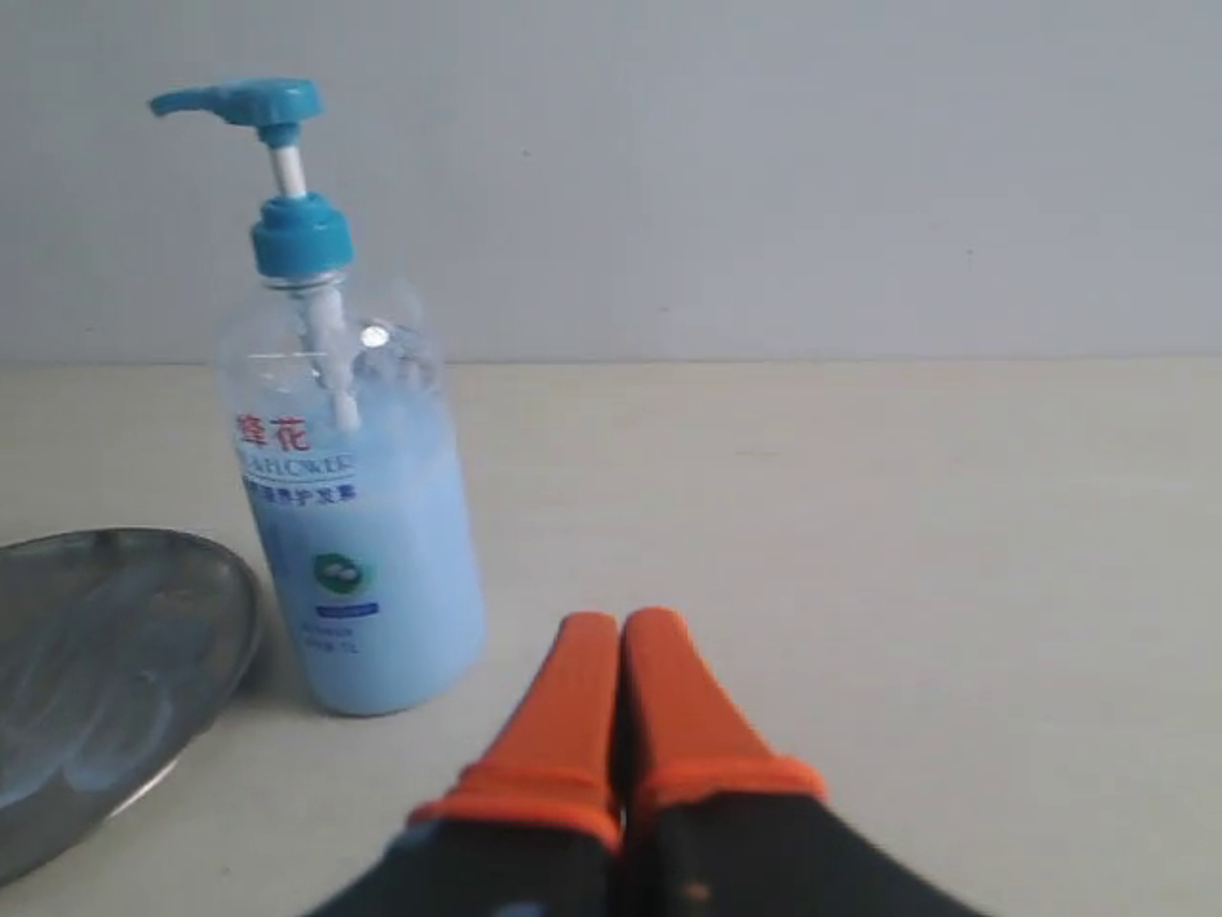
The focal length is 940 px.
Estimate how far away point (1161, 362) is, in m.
0.636
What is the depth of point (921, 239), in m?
0.631
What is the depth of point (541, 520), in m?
0.539
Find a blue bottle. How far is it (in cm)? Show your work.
Location: (352, 556)
Edge pixels: (257, 79), (413, 706)
Size in pixels = sqrt((413 - 257)^2 + (706 - 79)^2) = 646 px
Physical size: about 25.7 cm
Depth = focal length * physical size / size in pixels = 940 * 25.7 / 646 = 37.4 cm
